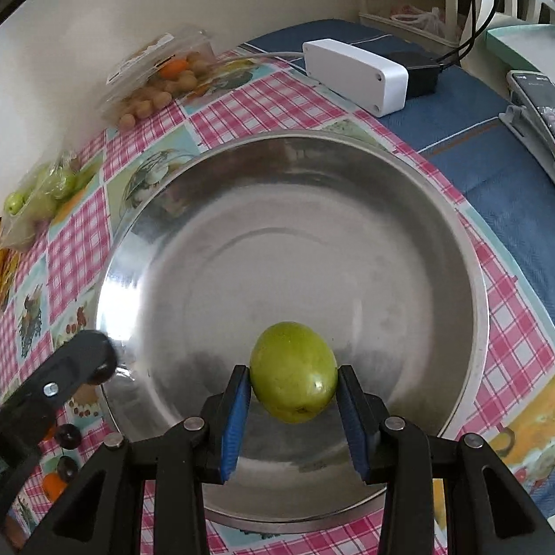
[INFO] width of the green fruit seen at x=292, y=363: 37 millimeters
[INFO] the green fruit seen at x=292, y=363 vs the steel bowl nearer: The green fruit
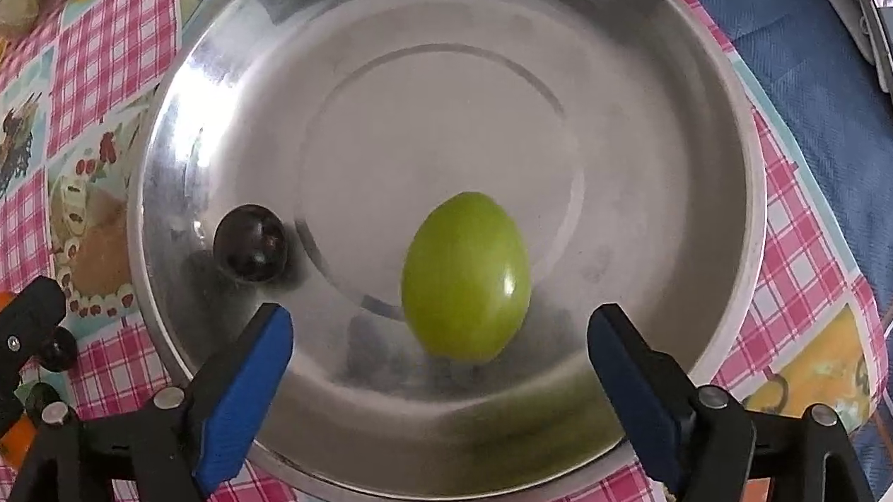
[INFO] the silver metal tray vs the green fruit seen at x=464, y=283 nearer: The green fruit
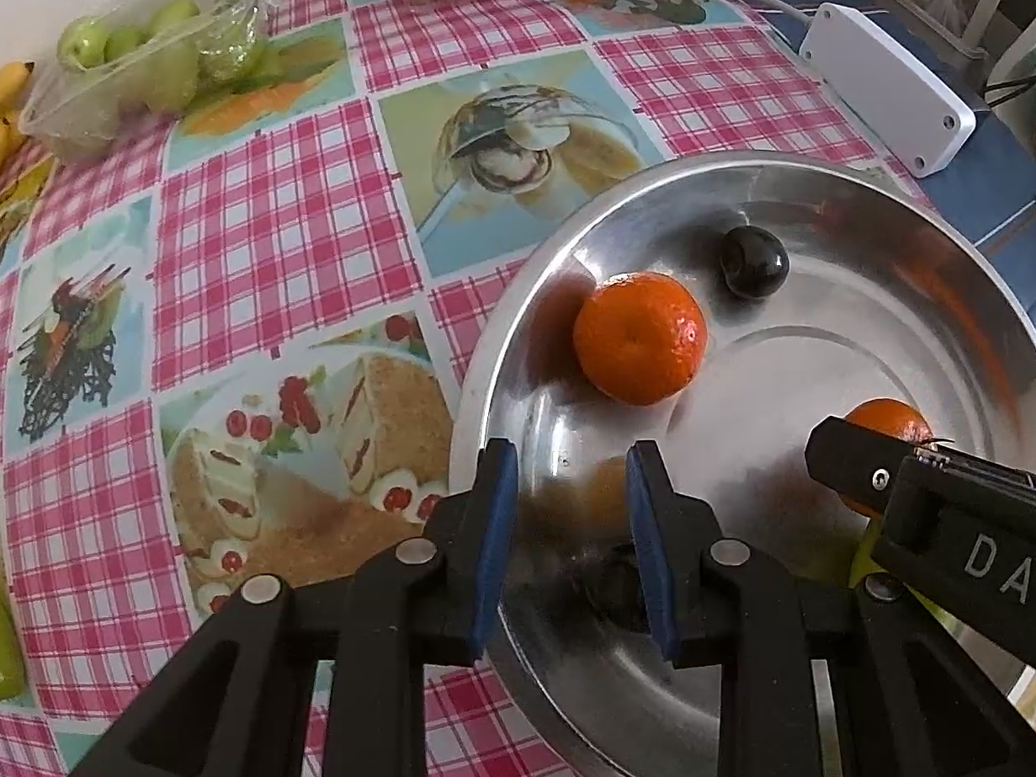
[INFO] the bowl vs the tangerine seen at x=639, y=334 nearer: The tangerine
